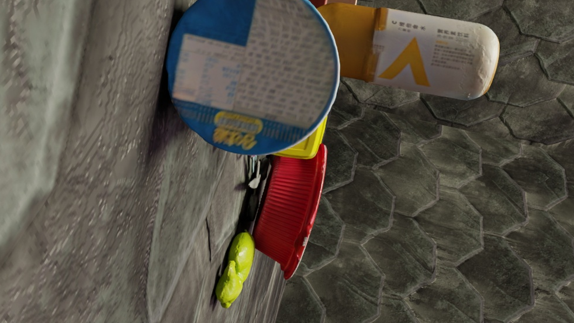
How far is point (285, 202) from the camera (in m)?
0.712
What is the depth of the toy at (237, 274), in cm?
66.7
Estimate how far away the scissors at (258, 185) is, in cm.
69.8
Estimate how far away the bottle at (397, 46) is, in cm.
47.6
